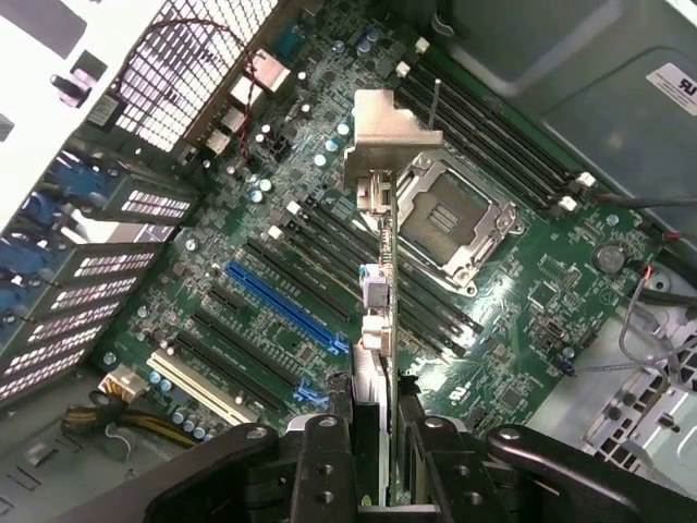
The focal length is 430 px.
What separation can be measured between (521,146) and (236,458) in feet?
0.927

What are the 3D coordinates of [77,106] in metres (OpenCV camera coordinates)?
(-0.093, -0.056, 0.147)

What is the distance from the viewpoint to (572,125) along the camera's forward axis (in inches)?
10.83

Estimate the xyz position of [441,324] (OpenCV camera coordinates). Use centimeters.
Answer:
(6.7, 4.1, 30.4)

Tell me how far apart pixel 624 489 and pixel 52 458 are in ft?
0.855

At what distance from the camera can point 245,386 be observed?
0.304m

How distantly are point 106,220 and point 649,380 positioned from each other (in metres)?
0.380

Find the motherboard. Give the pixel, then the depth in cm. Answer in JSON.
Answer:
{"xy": [524, 283], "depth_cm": 30.7}

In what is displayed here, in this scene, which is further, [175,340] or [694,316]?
[694,316]

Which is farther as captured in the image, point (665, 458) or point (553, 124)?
point (553, 124)

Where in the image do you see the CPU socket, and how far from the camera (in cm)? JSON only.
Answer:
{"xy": [452, 219], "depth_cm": 30.0}

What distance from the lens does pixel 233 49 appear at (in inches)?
9.63

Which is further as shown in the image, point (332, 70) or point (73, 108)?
point (332, 70)

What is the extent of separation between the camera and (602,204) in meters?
0.305

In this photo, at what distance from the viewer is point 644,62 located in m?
0.195

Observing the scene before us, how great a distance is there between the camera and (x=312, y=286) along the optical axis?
296mm

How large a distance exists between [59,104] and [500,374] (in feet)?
0.983

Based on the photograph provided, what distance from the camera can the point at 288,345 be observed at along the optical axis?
1.000ft

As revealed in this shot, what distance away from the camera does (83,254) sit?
200mm

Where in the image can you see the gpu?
[379,294]
